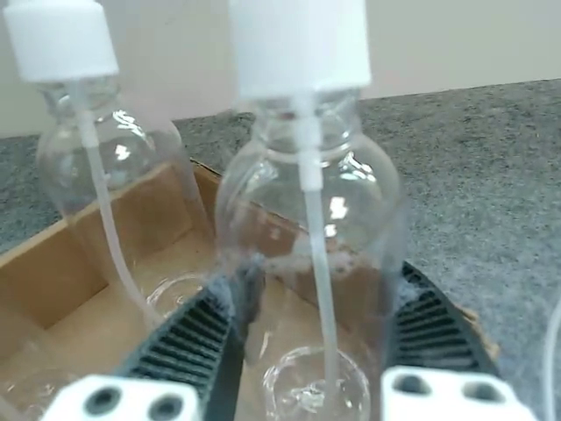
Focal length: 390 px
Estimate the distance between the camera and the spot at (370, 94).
0.304 meters
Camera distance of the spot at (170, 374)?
0.084 meters
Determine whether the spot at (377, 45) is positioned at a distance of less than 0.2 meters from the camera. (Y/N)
N
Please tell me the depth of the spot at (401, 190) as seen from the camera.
0.229 meters
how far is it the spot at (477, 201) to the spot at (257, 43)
0.182 meters
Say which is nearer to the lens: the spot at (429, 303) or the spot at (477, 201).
The spot at (429, 303)
